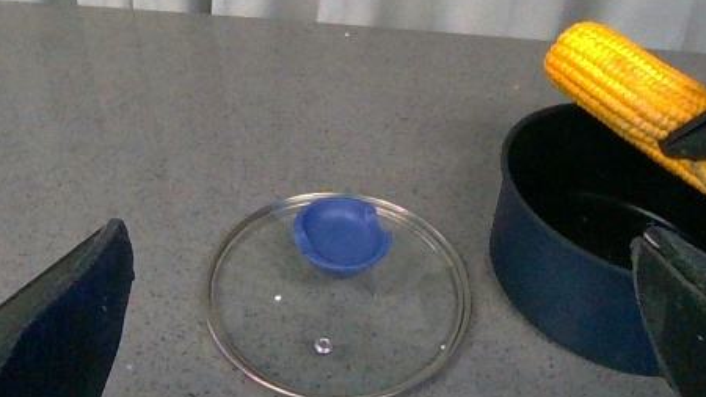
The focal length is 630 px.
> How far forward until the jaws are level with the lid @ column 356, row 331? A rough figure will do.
7 inches
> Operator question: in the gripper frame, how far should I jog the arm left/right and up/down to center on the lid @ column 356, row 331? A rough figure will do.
right: 1 inch and down: 9 inches
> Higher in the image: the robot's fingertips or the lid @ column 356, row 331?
the robot's fingertips
